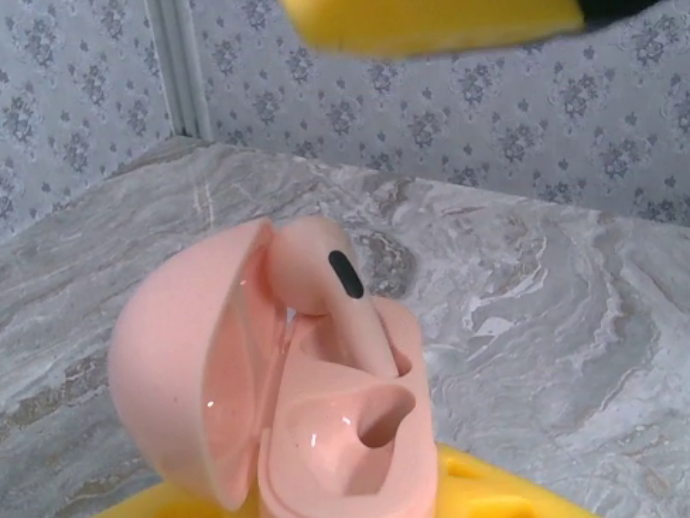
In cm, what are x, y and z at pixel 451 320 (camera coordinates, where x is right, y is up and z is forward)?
(9.0, -5.2, 47.2)

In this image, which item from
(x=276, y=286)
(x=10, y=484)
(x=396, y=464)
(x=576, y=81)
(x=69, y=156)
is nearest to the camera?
(x=396, y=464)

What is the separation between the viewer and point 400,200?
0.635 meters

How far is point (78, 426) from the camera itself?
0.387 metres

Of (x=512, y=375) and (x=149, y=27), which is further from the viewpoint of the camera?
(x=149, y=27)

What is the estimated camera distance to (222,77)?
2.607ft

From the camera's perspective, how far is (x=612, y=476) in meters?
0.350

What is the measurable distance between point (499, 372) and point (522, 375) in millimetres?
17

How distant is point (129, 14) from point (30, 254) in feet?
1.141

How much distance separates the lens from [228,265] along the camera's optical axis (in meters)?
0.069

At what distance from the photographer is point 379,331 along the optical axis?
0.079 m

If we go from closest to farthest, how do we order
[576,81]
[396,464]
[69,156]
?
[396,464] < [576,81] < [69,156]

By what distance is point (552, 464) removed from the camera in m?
0.357

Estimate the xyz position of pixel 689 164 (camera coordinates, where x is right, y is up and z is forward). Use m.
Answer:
(0.379, 0.103, 0.614)

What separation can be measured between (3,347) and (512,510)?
1.619 feet

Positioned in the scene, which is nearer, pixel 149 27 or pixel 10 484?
pixel 10 484

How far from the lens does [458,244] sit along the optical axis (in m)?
0.563

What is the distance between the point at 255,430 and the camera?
6.7 centimetres

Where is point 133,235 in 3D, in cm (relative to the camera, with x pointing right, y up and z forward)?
(-22.6, 2.5, 58.8)

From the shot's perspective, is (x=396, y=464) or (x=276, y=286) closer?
(x=396, y=464)

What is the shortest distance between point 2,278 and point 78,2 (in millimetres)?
335

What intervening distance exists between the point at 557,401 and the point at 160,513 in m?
0.384

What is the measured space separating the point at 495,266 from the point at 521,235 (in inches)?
2.54
